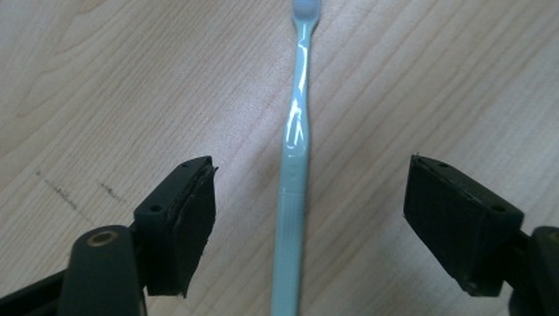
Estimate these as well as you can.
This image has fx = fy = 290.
<question>Give the pixel coordinates of the toothbrush.</question>
<answer>(294, 171)</answer>
<question>is the point at (418, 171) further away than 5 centimeters from cam
(yes/no)</question>
<answer>Yes.</answer>
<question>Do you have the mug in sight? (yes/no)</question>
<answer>No.</answer>
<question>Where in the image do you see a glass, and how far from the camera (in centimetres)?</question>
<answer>I don't see any glass in this image.</answer>
<question>How far back from the lens is the point at (17, 186)? No need to be exact. Tell me briefly.</question>
<answer>Depth: 15 centimeters.</answer>
